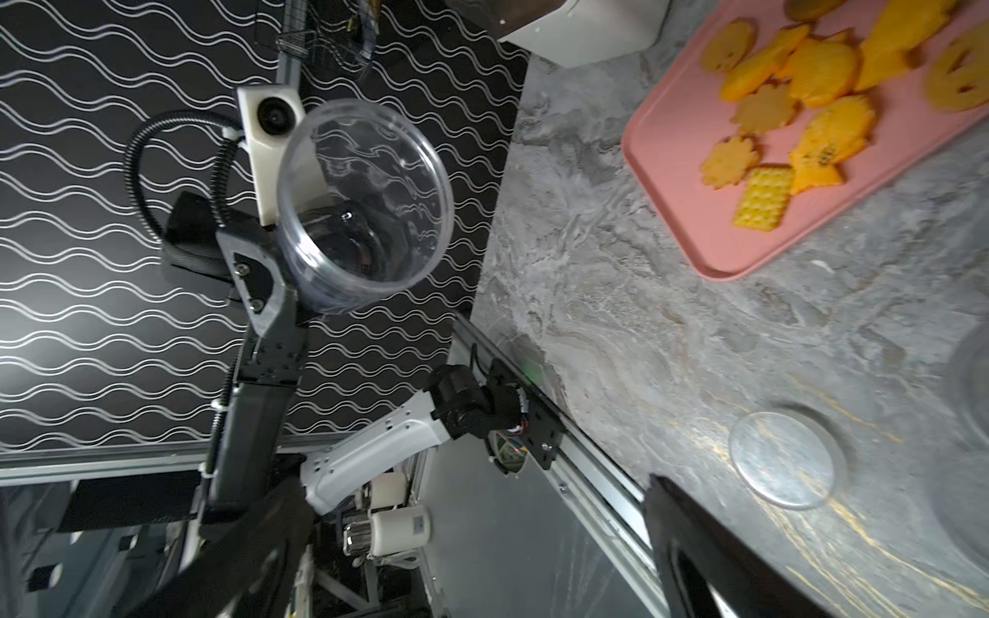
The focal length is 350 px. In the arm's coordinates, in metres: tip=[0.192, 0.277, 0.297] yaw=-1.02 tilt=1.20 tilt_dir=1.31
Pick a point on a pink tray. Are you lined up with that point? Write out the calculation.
Pink tray: at (675, 130)
Going straight down, the gripper lands at: (861, 449)
Error right in the picture ≈ -0.075 m
Error up in the picture ≈ 0.288 m
Picture right, in the arm's axes = (cos(yaw), sin(yaw)) = (cos(-1.02), sin(-1.02)) = (0.523, -0.852)
Picture up, in the arm's axes = (-sin(yaw), cos(yaw)) = (0.852, 0.523)
Move = error right × picture right + error up × picture up = -0.075 × (0.523, -0.852) + 0.288 × (0.852, 0.523) = (0.206, 0.215) m
New position = tip + move = (0.192, 0.277) + (0.206, 0.215) = (0.398, 0.492) m
Length of the move = √(0.206² + 0.215²) = 0.298 m
Lined up (within 0.02 m)? 0.298 ≥ 0.02, so no
